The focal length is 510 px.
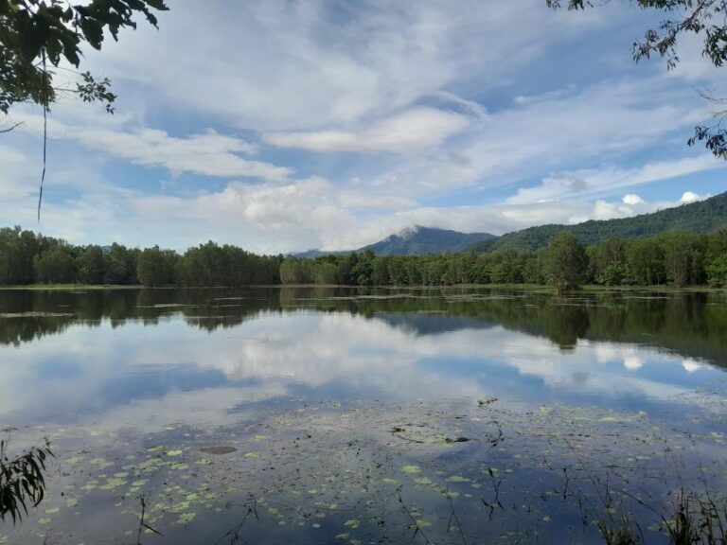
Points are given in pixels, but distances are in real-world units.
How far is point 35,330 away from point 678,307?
5221cm

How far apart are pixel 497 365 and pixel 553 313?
27.0m

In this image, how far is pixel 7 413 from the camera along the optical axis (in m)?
13.4

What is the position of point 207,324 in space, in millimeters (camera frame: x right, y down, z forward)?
(-10799, 3578, 35688)

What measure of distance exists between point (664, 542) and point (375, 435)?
5.86 metres

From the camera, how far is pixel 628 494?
836cm

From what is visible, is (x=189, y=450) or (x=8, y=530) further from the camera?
(x=189, y=450)

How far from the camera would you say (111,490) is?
328 inches

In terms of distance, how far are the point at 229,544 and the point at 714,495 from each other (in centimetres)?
752

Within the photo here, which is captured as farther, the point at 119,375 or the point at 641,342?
the point at 641,342

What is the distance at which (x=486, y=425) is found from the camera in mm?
12312

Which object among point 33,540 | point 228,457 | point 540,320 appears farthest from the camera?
point 540,320

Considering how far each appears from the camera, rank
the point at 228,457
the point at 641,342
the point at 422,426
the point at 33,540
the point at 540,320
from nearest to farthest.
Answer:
the point at 33,540 < the point at 228,457 < the point at 422,426 < the point at 641,342 < the point at 540,320

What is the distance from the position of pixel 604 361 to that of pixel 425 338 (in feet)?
32.7

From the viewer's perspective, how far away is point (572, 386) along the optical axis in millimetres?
16781

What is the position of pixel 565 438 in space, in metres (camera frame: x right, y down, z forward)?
(4.40, 3.61, 11.20)

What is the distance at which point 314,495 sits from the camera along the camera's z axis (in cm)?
820

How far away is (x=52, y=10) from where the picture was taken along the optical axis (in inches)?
107

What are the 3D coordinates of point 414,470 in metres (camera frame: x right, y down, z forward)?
(0.91, 3.57, 9.26)

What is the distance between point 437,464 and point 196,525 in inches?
175

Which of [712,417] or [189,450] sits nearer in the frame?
[189,450]

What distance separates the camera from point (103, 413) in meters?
13.4

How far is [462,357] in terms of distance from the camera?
22.5 meters
